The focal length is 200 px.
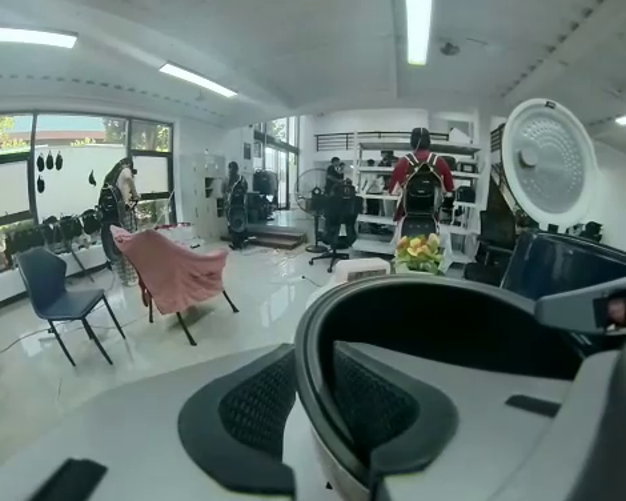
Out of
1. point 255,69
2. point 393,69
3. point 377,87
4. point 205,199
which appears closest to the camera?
point 393,69

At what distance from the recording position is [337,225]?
2.577 meters

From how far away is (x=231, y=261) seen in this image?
118.01 inches

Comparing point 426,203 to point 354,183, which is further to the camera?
point 354,183

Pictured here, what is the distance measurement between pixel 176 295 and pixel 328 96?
390.9 cm

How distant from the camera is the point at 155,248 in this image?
3.336 ft

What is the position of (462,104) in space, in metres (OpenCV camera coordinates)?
(2.522, -2.464, 2.450)

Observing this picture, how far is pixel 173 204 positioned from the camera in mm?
3664

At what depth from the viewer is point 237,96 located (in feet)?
10.040

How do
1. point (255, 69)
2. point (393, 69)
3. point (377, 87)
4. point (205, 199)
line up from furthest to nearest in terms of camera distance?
point (205, 199), point (377, 87), point (255, 69), point (393, 69)

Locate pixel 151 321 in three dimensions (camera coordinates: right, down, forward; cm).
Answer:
(-142.6, 63.1, 144.0)

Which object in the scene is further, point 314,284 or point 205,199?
point 205,199

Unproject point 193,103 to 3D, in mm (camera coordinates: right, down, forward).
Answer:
(-2384, -2936, 3122)

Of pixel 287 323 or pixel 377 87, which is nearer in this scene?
pixel 287 323

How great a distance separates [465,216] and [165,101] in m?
5.798

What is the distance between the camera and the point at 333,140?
181.81 inches

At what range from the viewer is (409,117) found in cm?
376.3

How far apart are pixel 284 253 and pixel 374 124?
364.2 cm

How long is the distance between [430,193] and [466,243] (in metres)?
2.148

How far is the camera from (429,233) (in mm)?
1642

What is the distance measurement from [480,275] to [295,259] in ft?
8.005

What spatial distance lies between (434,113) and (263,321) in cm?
506.8

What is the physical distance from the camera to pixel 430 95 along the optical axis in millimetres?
2600
